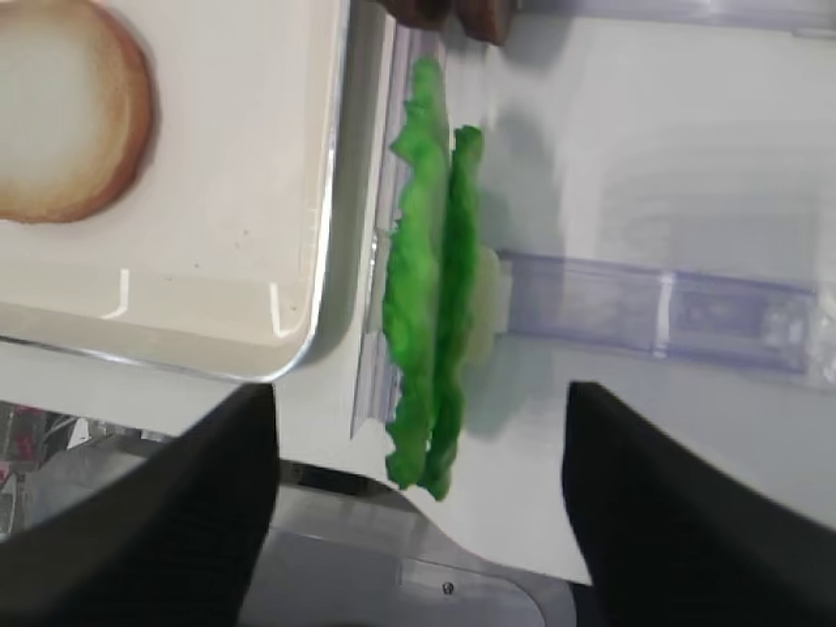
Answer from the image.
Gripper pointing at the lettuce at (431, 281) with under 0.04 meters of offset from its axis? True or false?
true
